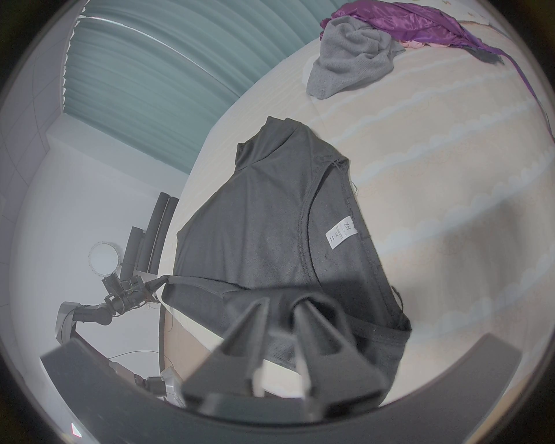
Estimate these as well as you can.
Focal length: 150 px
Depth reading at the surface at (321, 89)?
(1) 19 in (2) 9 in
Answer: 2
So how far away from us is the surface at (177, 115) in this picture?
(1) 53 in (2) 97 in
Answer: 1
Which has more distance from the camera: the surface at (354, 301) or the surface at (179, 166)?
(1) the surface at (179, 166) (2) the surface at (354, 301)
Answer: 1
Find the depth of the surface at (185, 96).
(1) 45 in (2) 135 in (3) 78 in
Answer: 1
What's the range from the camera to the surface at (338, 137)?
(1) 7 in (2) 15 in
Answer: 1
Depth reading at the surface at (351, 110)?
(1) 30 in (2) 7 in (3) 12 in (4) 19 in
Answer: 2
What is the true 3D distance from the surface at (177, 115) to the surface at (321, 89)?
(1) 77 in (2) 391 in (3) 228 in (4) 133 in
Answer: 1
